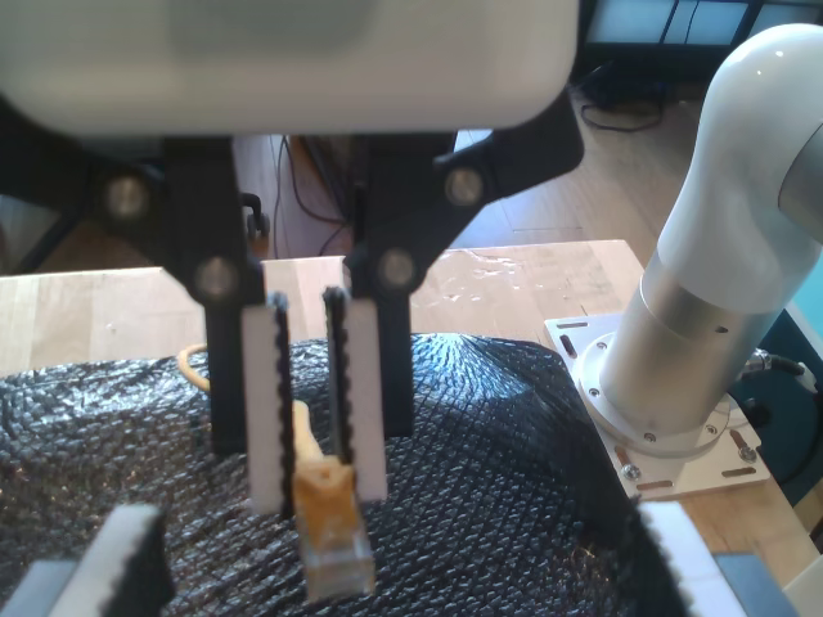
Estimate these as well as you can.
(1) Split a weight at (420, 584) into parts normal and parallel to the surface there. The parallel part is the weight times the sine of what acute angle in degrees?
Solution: 6
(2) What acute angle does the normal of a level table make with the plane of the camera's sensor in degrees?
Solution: 44
